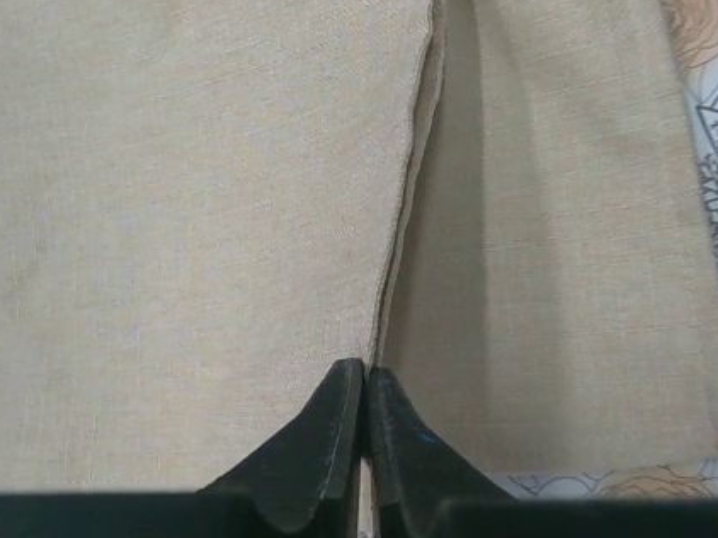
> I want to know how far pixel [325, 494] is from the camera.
7.6 centimetres from the camera.
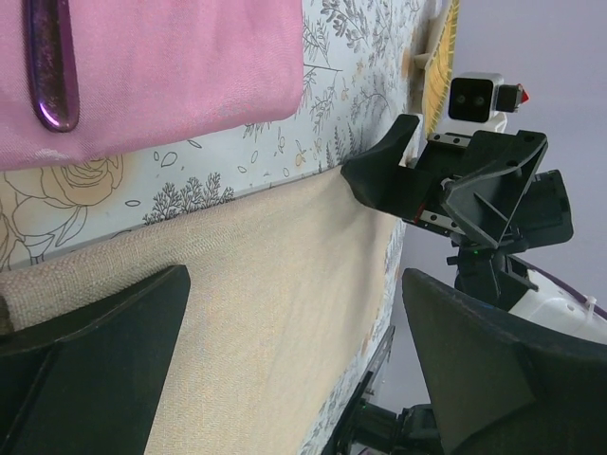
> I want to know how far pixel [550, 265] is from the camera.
68.4 centimetres from the camera.
